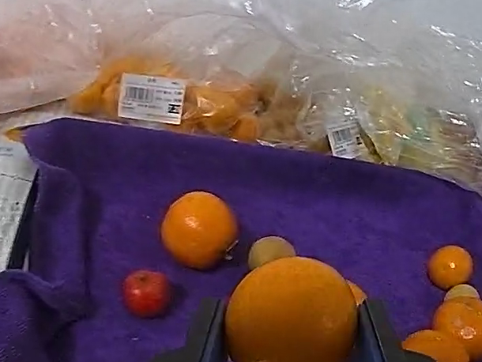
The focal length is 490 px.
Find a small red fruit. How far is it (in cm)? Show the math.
Pixel: (145, 293)
Edge pixels: (122, 294), (173, 294)
Apparent size = 173 − 122 = 51 px
Physical size ≈ 2.6 cm
Distance = focal length × physical size ÷ apparent size = 490 × 2.6 ÷ 51 = 25.0 cm
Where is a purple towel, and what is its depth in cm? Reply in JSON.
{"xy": [323, 194], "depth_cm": 37.1}
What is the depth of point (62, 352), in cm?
20.0
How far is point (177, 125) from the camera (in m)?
0.381
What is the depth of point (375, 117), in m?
0.385
